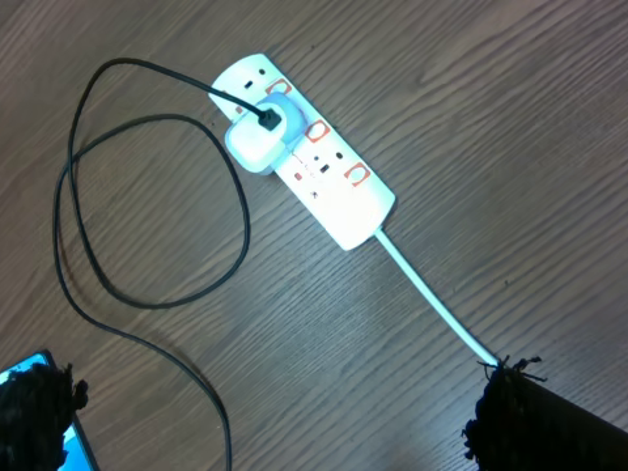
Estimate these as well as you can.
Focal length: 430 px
With 9 in more along my pointing direction, would I still be short of the white elongated power strip at (323, 170)? Yes or no?
Yes

What's the left-right separation from the fingertips to the white elongated power strip at (323, 170)? Measure in inches. Tell me briefly.
From here, 1.5 in to the right.

